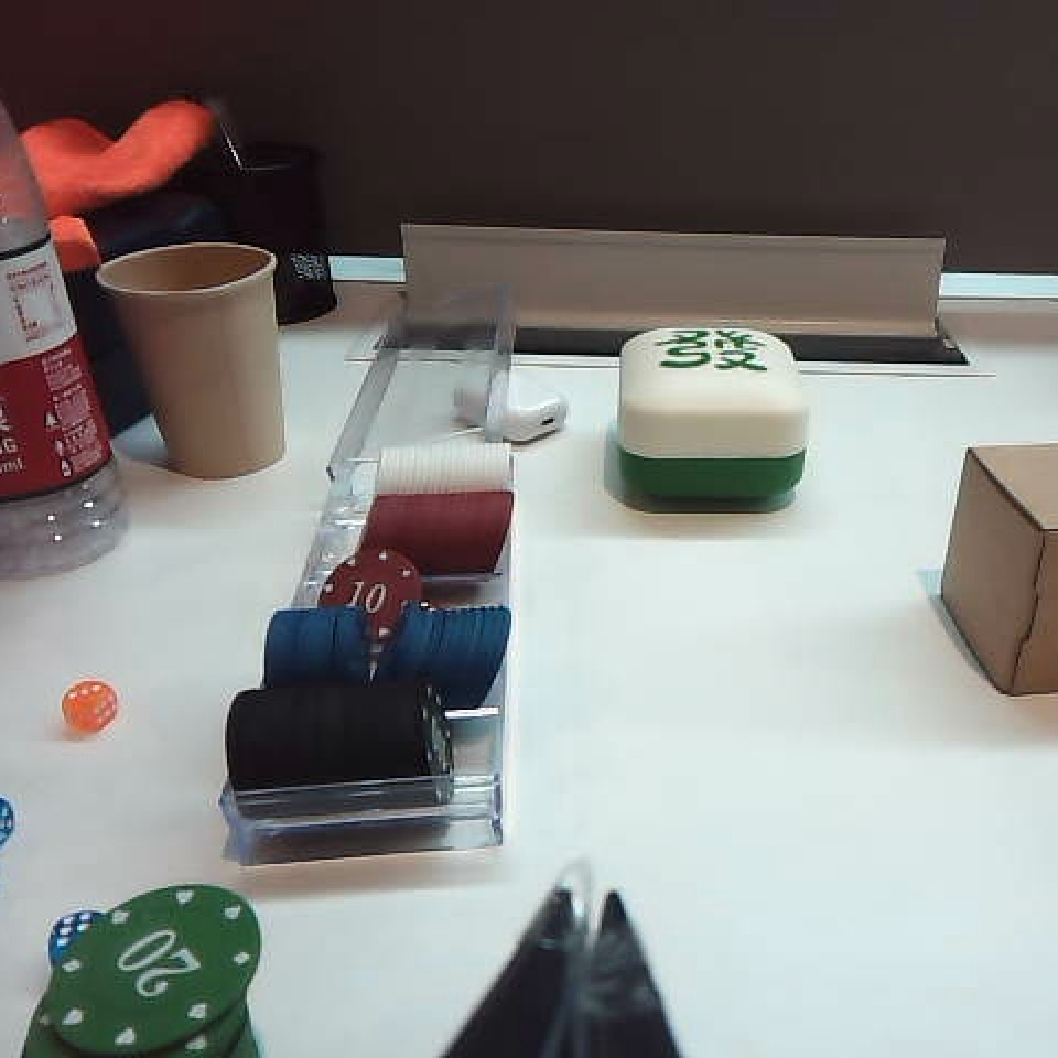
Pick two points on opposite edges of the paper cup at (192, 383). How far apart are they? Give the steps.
Actual size: about 10.9 cm
Opposite edges: (185, 246), (197, 477)
Size in pixels = sqrt((197 - 185)^2 + (477 - 246)^2) = 231 px
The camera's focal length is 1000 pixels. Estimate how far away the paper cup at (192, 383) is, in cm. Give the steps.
Distance from the camera = focal length * actual size / size in pixels = 1000 * 10.9 / 231 = 47.2 cm
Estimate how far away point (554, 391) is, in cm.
53.1
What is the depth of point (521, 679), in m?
0.36
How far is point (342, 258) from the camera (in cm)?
73.0
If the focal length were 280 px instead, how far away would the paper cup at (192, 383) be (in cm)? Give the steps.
Distance from the camera = focal length * actual size / size in pixels = 280 * 10.9 / 231 = 13.2 cm
